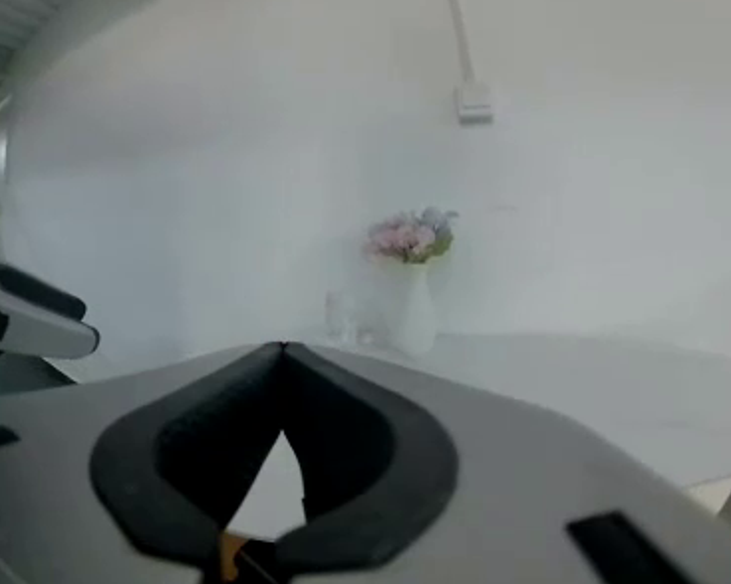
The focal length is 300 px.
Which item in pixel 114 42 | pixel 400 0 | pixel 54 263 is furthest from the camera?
pixel 54 263

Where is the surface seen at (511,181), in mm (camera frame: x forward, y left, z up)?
(719, -379, 255)

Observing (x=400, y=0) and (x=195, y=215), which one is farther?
(x=195, y=215)

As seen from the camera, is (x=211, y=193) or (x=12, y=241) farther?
(x=12, y=241)

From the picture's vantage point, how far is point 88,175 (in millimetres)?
949

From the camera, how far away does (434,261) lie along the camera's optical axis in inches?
31.42

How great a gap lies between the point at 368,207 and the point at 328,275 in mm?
220

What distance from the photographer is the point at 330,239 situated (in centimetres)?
82.6

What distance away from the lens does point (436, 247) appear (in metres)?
0.65

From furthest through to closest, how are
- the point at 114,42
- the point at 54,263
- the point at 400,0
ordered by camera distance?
the point at 54,263
the point at 114,42
the point at 400,0

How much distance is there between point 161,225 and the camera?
0.92 meters

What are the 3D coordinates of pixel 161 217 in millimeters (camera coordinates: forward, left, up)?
(914, 740, 241)

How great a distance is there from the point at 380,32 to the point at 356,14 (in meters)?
0.10

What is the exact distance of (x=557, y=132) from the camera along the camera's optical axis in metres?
0.67

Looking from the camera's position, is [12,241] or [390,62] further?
[12,241]

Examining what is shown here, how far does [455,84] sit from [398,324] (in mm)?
625

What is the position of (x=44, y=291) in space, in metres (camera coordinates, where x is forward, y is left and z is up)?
(0.176, 0.273, -0.021)

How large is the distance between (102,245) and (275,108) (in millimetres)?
1014

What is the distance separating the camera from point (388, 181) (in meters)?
0.76

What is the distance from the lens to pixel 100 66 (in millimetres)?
802

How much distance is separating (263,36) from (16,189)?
2.12m

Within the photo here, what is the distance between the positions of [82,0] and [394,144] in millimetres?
2170

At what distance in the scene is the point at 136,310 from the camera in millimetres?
1038
